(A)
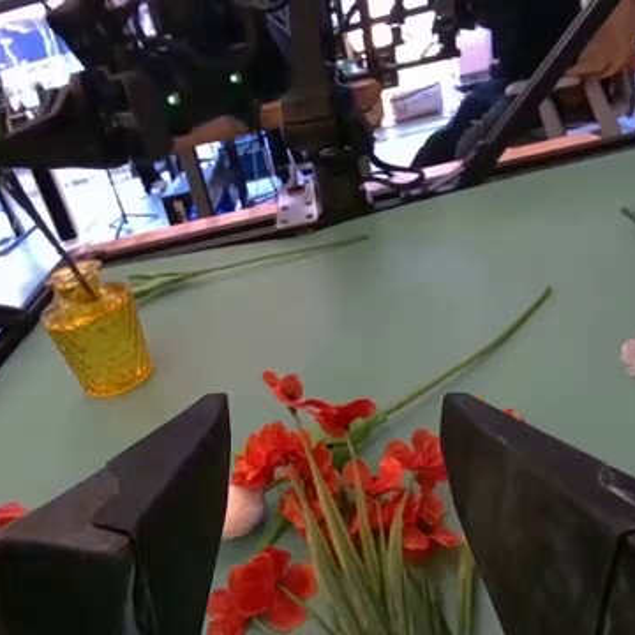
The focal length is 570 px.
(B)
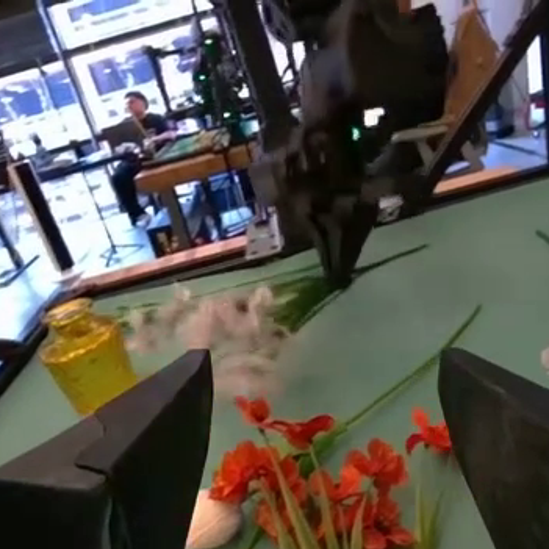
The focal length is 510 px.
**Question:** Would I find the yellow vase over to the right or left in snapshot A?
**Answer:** Left

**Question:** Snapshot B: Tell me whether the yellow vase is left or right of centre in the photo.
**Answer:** Left

